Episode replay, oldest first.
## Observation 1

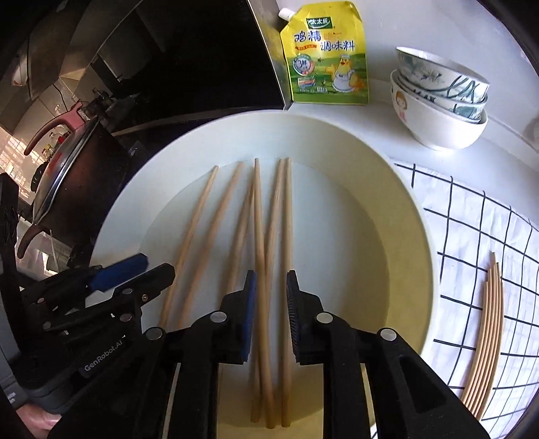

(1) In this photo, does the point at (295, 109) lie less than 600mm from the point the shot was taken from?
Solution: Yes.
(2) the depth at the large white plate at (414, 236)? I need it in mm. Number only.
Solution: 98
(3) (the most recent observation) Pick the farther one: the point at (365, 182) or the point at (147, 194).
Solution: point at (147, 194)
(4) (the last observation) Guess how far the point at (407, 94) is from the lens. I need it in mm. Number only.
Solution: 145
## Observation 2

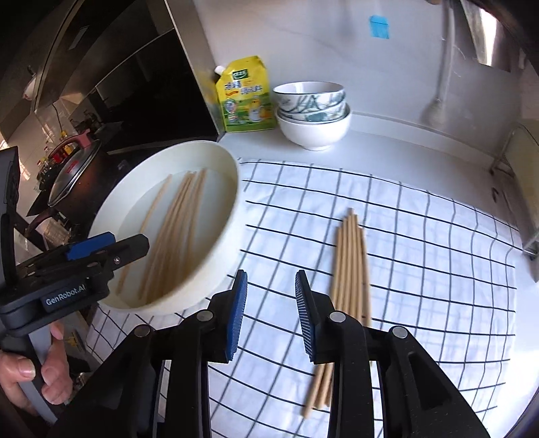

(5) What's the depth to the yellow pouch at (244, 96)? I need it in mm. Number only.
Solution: 386
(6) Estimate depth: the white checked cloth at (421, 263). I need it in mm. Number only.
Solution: 214
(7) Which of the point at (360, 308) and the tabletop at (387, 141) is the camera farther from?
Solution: tabletop at (387, 141)
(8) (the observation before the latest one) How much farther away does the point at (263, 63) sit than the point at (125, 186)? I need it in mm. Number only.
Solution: 35
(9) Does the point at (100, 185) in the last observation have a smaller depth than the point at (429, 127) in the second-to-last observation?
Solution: No.
